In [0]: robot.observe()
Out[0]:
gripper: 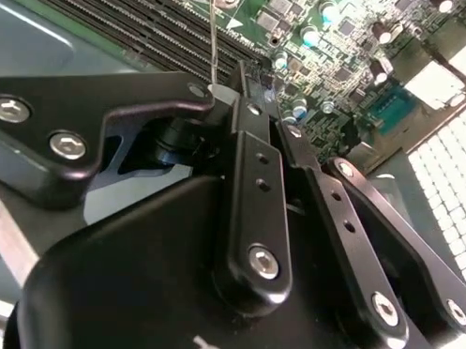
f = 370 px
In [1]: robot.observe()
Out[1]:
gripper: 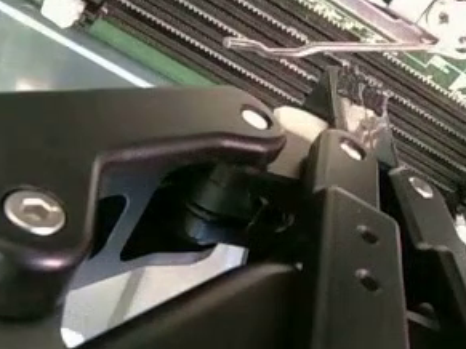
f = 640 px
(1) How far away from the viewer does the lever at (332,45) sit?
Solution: approximately 0.196m
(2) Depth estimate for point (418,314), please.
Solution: approximately 0.102m
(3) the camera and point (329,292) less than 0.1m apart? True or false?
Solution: true
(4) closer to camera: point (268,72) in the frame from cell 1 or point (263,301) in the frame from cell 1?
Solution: point (263,301) in the frame from cell 1
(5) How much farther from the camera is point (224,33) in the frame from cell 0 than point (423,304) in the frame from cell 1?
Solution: 0.093m
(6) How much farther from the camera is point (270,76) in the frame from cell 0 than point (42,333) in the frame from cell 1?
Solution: 0.090m
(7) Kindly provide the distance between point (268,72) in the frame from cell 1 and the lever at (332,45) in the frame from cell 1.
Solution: approximately 0.023m
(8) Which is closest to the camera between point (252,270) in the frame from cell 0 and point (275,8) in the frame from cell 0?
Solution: point (252,270) in the frame from cell 0
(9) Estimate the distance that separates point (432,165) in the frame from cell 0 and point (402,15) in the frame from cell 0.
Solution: approximately 0.077m
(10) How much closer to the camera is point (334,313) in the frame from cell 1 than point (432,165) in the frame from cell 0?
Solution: 0.103m
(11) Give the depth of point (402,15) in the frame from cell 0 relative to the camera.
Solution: approximately 0.186m
